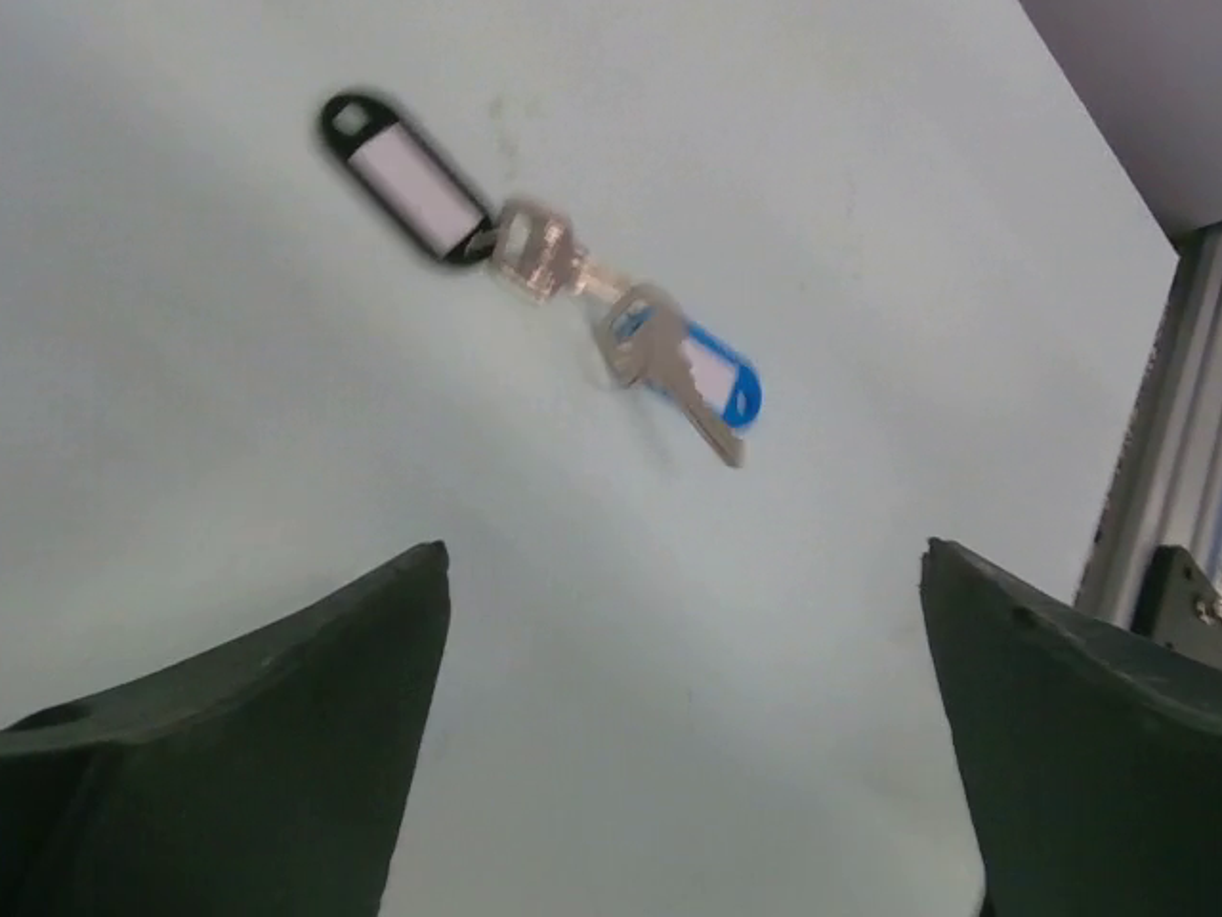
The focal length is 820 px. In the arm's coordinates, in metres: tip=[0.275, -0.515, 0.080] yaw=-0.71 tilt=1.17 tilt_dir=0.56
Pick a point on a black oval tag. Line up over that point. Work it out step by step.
Black oval tag: at (405, 174)
Spot straight below the gripper: (539, 581)
Gap right in the picture ≈ -0.041 m
Gap up in the picture ≈ 0.092 m
Picture right, in the arm's axes = (cos(yaw), sin(yaw)) = (cos(-0.71), sin(-0.71)) = (0.758, -0.652)
Picture up, in the arm's axes = (-sin(yaw), cos(yaw)) = (0.652, 0.758)
Move = gap right · picture right + gap up · picture up = -0.041 · (0.758, -0.652) + 0.092 · (0.652, 0.758) = (0.029, 0.096) m
Target = tip + move = (0.275, -0.515) + (0.029, 0.096) = (0.304, -0.419) m
Length of the move = √(0.029² + 0.096²) = 0.100 m
Lined up to begin with (within 0.02 m)? 0.100 ≥ 0.02, so no
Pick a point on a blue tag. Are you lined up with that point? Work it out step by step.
Blue tag: at (715, 379)
Spot straight below the gripper: (539, 581)
Gap right in the picture ≈ 0.051 m
Gap up in the picture ≈ 0.059 m
Picture right, in the arm's axes = (cos(yaw), sin(yaw)) = (cos(-0.71), sin(-0.71)) = (0.758, -0.652)
Picture up, in the arm's axes = (-sin(yaw), cos(yaw)) = (0.652, 0.758)
Move = gap right · picture right + gap up · picture up = 0.051 · (0.758, -0.652) + 0.059 · (0.652, 0.758) = (0.077, 0.011) m
Target = tip + move = (0.275, -0.515) + (0.077, 0.011) = (0.352, -0.504) m
Length of the move = √(0.077² + 0.011²) = 0.078 m
Lined up (within 0.02 m)? 0.078 ≥ 0.02, so no
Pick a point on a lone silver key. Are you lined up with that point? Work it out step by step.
Lone silver key: at (539, 255)
Spot straight below the gripper: (539, 581)
Gap right in the picture ≈ -0.005 m
Gap up in the picture ≈ 0.081 m
Picture right, in the arm's axes = (cos(yaw), sin(yaw)) = (cos(-0.71), sin(-0.71)) = (0.758, -0.652)
Picture up, in the arm's axes = (-sin(yaw), cos(yaw)) = (0.652, 0.758)
Move = gap right · picture right + gap up · picture up = -0.005 · (0.758, -0.652) + 0.081 · (0.652, 0.758) = (0.049, 0.065) m
Target = tip + move = (0.275, -0.515) + (0.049, 0.065) = (0.324, -0.450) m
Length of the move = √(0.049² + 0.065²) = 0.081 m
Lined up (within 0.02 m)? 0.081 ≥ 0.02, so no
